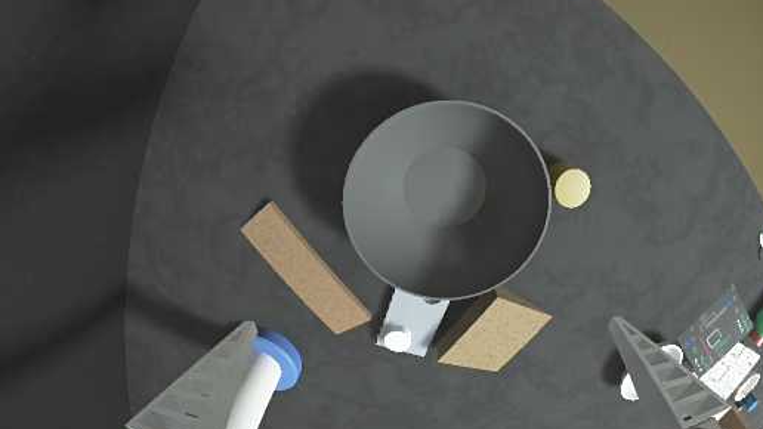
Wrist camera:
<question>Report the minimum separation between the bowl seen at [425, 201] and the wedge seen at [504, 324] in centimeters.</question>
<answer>3.5</answer>
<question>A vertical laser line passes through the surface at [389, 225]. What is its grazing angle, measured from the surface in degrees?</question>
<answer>44</answer>
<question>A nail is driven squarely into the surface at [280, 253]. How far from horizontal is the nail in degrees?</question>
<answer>81</answer>
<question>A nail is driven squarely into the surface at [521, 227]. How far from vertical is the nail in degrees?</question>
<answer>61</answer>
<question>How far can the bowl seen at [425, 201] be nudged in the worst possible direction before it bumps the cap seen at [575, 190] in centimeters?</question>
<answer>2.2</answer>
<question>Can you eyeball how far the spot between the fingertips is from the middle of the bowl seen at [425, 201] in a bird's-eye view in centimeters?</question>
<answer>1.6</answer>
